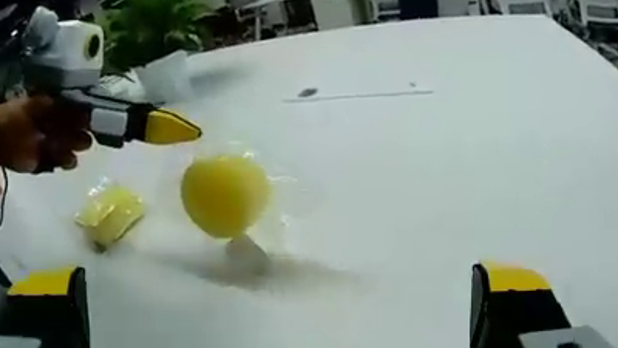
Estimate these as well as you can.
Input: How wide is the round yellow silicone block where the fingers would close on it?
a. 17.8 centimeters b. 8.1 centimeters c. 38.7 centimeters d. 3.7 centimeters
Output: b. 8.1 centimeters
Input: Which is closer to the camera if you compare the round yellow silicone block and the potted plant?
a. the round yellow silicone block b. the potted plant
Output: a. the round yellow silicone block
